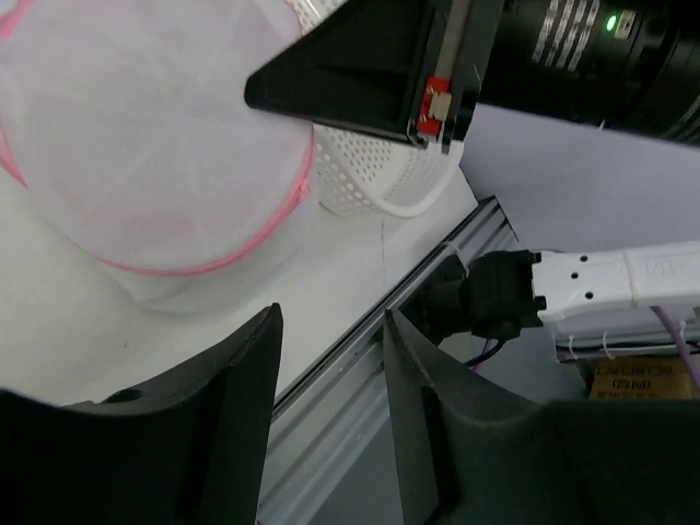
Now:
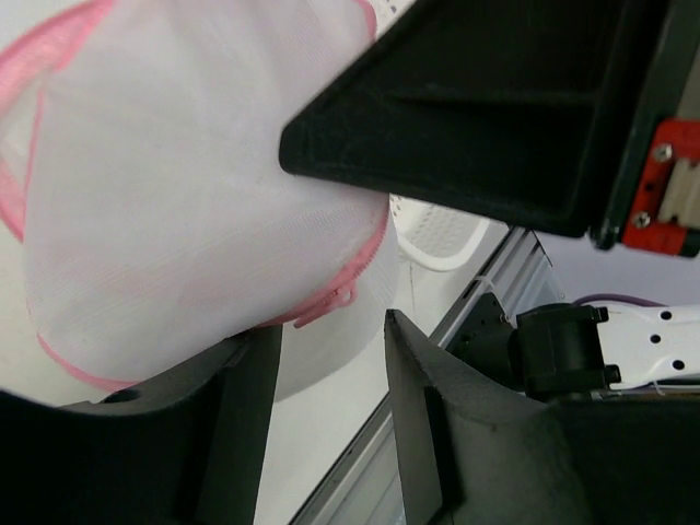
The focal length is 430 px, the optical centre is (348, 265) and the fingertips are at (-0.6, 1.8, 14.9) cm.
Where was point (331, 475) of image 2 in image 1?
[301, 384]
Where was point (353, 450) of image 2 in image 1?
[321, 367]
